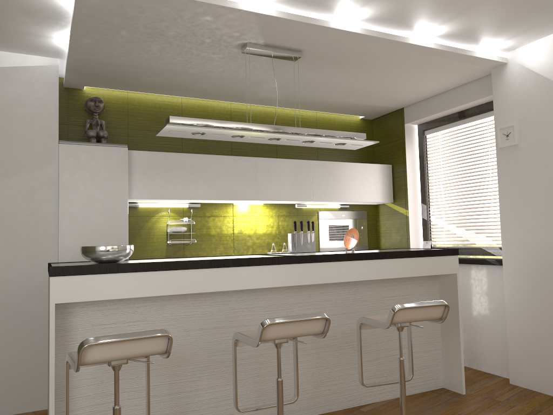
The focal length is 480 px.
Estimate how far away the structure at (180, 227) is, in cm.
463.7
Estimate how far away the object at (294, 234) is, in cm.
506.4
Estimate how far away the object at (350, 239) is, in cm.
397.5
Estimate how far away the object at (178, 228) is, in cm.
458.4
